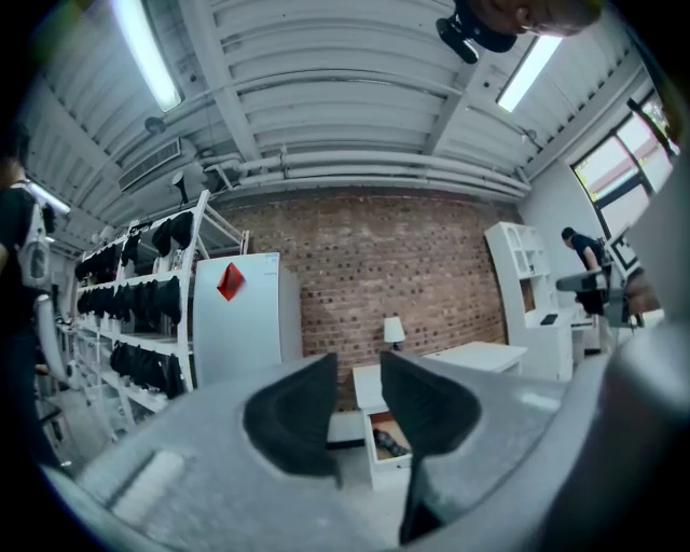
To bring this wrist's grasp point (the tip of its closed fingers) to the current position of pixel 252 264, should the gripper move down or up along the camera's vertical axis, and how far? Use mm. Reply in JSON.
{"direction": "up", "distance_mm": 92}

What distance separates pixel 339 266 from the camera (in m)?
1.392

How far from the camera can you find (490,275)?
1507mm

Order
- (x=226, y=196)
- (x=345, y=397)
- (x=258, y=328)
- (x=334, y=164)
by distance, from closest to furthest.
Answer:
(x=258, y=328) → (x=345, y=397) → (x=334, y=164) → (x=226, y=196)

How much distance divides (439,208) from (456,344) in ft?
4.745

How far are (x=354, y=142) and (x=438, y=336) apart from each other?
2.069 meters

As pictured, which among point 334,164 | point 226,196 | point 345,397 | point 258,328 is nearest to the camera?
point 258,328

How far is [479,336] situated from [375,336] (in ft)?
3.565

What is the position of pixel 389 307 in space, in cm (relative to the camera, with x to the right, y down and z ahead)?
(31.3, 30.1, 133.9)

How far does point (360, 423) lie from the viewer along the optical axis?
1.029m

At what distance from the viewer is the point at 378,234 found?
150.2 cm

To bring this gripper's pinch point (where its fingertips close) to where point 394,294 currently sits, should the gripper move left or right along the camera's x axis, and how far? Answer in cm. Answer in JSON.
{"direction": "right", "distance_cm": 34.8}

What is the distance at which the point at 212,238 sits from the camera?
1.096 metres

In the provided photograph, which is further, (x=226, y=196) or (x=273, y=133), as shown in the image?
(x=226, y=196)

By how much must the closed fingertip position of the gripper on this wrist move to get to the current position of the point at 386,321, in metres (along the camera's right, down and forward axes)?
(0.247, 0.321, 1.074)

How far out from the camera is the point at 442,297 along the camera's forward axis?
1.400 meters

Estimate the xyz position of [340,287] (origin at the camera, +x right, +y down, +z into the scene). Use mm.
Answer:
(-104, 126, 1349)

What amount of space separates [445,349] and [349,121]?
227.8 cm

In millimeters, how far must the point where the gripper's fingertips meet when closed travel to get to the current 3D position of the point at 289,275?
952

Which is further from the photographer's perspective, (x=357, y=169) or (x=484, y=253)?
(x=484, y=253)

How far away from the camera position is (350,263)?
1407 mm

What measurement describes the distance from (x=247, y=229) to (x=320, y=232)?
0.745 metres

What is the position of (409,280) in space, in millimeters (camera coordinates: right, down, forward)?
(506, 77, 1413)

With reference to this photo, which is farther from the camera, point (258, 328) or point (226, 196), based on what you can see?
point (226, 196)

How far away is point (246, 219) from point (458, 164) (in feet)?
7.365

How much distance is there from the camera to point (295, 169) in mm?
1298

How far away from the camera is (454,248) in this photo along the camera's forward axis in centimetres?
154.2
